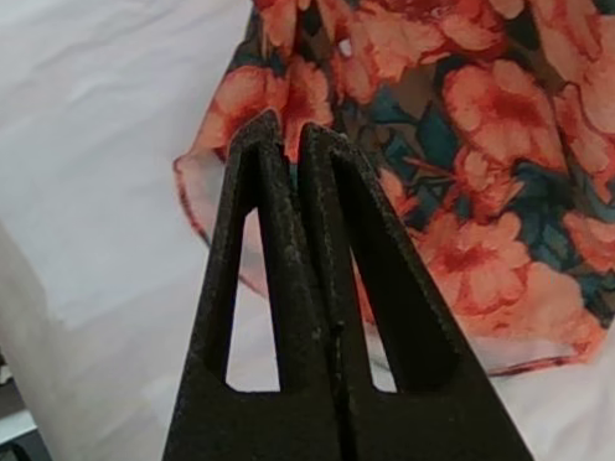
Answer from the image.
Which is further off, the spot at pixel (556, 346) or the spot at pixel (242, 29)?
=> The spot at pixel (242, 29)
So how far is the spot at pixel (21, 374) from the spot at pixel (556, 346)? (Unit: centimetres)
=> 48.1 cm
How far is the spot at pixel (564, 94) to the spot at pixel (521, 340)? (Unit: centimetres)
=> 27.1 cm
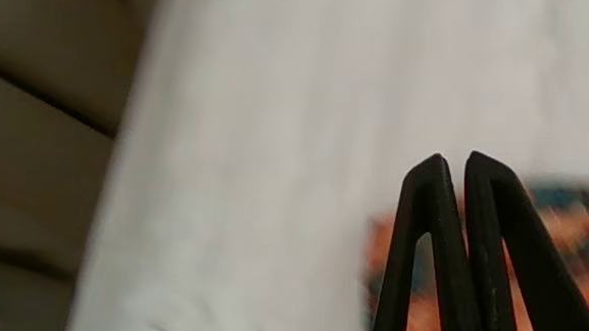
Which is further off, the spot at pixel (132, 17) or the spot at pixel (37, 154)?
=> The spot at pixel (132, 17)
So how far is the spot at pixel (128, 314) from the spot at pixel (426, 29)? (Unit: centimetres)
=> 33.3 cm
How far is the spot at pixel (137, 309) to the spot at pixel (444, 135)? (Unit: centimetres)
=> 27.7 cm
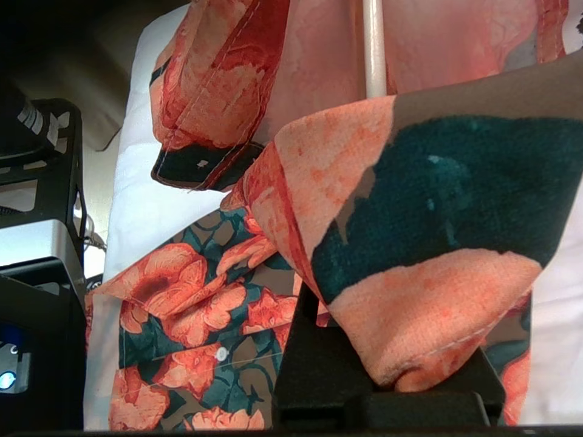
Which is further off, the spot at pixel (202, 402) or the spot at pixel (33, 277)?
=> The spot at pixel (33, 277)
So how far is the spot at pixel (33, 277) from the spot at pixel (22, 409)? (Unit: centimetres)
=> 17.4 cm
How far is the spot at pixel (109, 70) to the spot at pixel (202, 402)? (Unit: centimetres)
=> 109.5 cm
